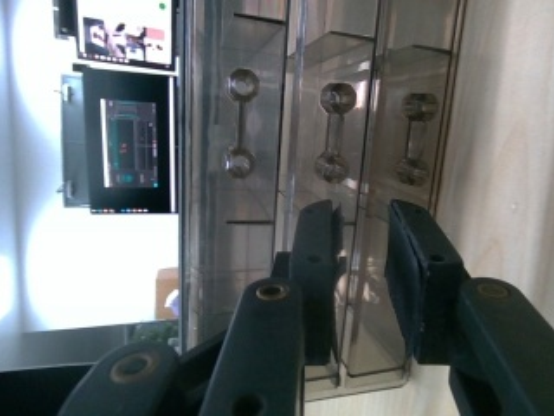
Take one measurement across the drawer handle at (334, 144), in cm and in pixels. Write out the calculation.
True size ≈ 3.7 cm
Endpoints: (332, 182), (339, 82)
Size in pixels = sqrt((339 - 332)^2 + (182 - 82)^2) = 100 px
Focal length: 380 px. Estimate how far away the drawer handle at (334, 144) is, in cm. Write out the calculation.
Depth = focal length * true size / size in pixels = 380 * 3.7 / 100 = 14.1 cm
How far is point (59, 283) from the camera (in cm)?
319.7
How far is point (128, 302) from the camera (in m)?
3.411
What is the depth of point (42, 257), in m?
3.117
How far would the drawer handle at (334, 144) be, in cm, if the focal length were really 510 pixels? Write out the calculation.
Depth = focal length * true size / size in pixels = 510 * 3.7 / 100 = 18.9 cm
